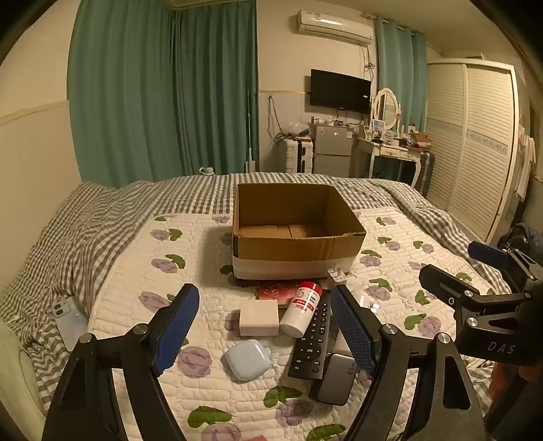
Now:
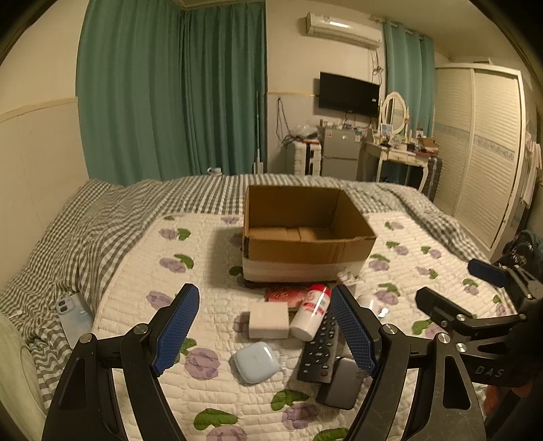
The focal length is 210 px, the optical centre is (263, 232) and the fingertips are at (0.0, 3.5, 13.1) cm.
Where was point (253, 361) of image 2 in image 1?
[245, 358]
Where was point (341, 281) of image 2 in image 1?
[332, 277]
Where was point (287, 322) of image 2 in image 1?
[278, 319]
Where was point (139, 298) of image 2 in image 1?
[132, 298]
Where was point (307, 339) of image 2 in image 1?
[298, 335]
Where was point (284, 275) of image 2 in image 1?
[275, 272]
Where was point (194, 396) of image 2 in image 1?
[188, 393]
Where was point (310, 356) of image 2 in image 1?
[300, 352]
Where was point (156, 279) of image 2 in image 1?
[148, 279]
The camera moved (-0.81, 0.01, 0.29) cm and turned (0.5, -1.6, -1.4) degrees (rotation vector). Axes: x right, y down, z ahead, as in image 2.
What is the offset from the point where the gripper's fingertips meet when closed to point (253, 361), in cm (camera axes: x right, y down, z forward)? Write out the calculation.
In image 1: (245, 358)
Lens distortion: too large to triangulate
Estimated depth ~ 22.3 cm
Right of the camera ~ -1.2 cm
Down from the camera ~ 15.9 cm
From the fingertips = (right, down, depth) - fingertips = (-1.2, 15.9, 22.3) - (0.0, 3.5, 13.1) = (-1.2, 12.4, 9.2) cm
Is that point where the fingertips would close? no
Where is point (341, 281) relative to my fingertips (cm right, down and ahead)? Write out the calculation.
In image 1: (332, 277)
Lens distortion: small
With the camera's turn undone = (332, 277) rotated by (-0.5, 1.6, 1.4) degrees = (338, 281)
Disparity in x = 338 - 341 = -3 px, too small to triangulate
Estimated depth ~ 31.3 cm
Right of the camera ~ 12.6 cm
Down from the camera ~ 7.9 cm
From the fingertips = (right, down, depth) - fingertips = (12.6, 7.9, 31.3) - (0.0, 3.5, 13.1) = (12.6, 4.4, 18.2) cm
Is that point where the fingertips would close? no
